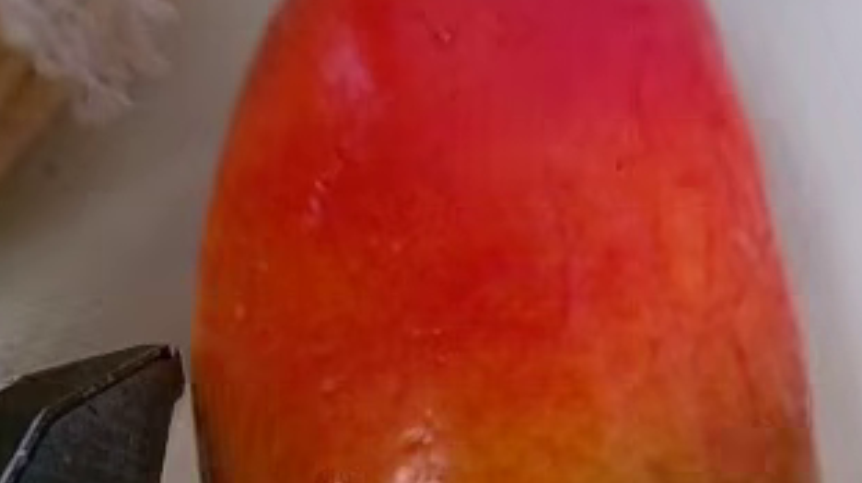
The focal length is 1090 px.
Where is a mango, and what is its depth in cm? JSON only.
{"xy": [501, 401], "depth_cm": 7.9}
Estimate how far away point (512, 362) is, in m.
0.081
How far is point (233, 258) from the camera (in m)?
0.091
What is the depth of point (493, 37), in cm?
9.4
